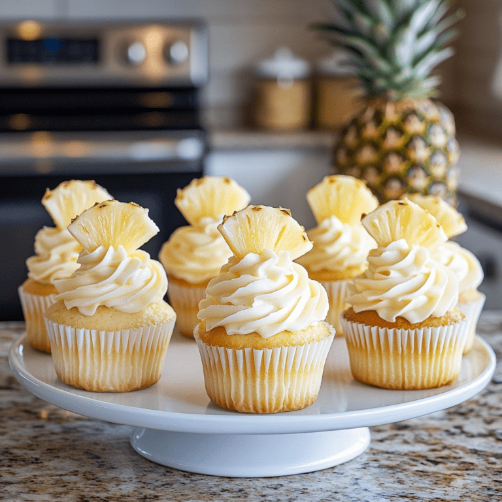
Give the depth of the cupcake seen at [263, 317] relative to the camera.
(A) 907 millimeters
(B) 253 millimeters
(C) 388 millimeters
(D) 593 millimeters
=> D
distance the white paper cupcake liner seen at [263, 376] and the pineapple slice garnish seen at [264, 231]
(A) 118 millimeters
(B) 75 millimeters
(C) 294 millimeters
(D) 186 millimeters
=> B
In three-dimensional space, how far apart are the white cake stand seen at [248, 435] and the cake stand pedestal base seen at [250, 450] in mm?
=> 8 millimeters
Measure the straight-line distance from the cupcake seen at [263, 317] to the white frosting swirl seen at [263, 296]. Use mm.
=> 11 millimeters
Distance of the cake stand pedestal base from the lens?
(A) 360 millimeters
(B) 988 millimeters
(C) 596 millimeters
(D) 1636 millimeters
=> C
